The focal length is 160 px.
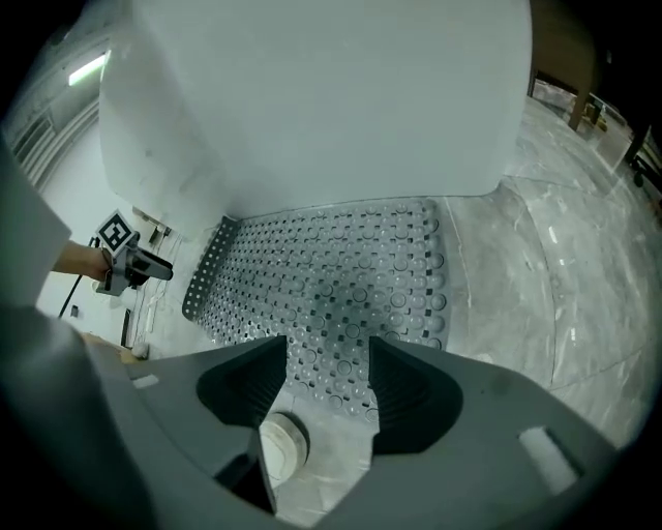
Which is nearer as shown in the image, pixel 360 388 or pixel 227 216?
pixel 360 388

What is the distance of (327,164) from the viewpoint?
0.26m

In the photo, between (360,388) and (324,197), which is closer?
(360,388)

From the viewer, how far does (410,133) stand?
17.6 cm

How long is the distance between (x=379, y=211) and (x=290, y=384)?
0.34m

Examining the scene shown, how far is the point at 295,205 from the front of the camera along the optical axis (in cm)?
37.1

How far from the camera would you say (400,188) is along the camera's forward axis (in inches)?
10.41

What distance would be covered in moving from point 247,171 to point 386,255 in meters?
0.34

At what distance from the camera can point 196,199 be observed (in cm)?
42.8

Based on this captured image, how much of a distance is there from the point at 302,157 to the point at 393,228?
0.21 m

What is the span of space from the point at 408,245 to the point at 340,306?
14.2 centimetres

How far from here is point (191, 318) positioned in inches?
14.76

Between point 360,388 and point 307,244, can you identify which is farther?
point 307,244

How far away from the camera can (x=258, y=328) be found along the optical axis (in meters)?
0.28

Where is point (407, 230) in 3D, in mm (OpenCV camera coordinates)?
(126, -51, 241)

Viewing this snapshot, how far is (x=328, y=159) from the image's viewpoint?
248mm

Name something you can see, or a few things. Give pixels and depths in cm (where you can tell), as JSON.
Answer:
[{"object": "mat", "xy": [331, 278], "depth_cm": 26.0}, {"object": "white wall", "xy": [311, 104]}]

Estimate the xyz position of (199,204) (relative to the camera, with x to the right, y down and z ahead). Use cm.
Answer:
(-47.9, -20.7, 45.3)
